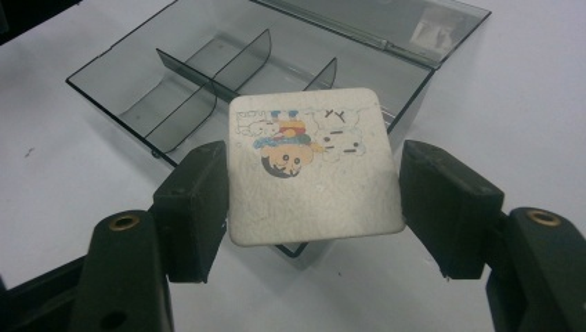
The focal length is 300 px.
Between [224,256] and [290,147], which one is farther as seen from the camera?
[224,256]

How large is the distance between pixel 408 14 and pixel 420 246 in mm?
195

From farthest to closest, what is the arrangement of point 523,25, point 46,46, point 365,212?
point 46,46 → point 523,25 → point 365,212

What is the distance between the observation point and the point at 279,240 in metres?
0.091

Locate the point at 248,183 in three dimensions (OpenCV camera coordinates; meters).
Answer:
(-0.014, 0.006, 0.096)

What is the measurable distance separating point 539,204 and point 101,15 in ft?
1.282

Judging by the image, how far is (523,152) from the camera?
0.582ft

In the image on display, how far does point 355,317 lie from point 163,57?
210 millimetres

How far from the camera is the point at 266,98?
0.347 ft

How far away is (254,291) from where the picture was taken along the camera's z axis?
0.507 ft

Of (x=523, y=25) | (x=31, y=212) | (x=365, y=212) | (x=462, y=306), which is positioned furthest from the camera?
(x=523, y=25)

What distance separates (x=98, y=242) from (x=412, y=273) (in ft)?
0.459

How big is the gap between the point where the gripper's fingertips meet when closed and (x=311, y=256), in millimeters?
64

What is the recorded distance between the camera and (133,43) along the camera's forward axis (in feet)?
0.676

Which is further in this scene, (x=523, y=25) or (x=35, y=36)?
(x=35, y=36)

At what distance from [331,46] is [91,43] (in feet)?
0.723

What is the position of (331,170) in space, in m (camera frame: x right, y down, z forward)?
(0.012, 0.002, 0.096)

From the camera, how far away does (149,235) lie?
6.4cm

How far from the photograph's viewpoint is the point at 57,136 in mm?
222

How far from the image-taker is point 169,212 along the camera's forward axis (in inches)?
2.67

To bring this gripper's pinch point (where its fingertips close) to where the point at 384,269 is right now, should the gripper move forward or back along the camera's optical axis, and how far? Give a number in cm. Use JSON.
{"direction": "forward", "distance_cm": 4.1}

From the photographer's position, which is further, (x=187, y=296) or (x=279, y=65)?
(x=279, y=65)

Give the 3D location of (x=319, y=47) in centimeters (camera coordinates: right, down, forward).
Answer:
(2.2, -9.4, 23.8)

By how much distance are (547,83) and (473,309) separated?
162 millimetres

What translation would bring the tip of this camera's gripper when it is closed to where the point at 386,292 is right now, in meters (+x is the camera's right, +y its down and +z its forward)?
(0.037, 0.056, 0.035)

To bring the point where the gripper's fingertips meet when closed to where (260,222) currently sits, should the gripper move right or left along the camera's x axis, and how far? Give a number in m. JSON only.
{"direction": "left", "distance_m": 0.019}

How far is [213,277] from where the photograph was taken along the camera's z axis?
6.30 inches
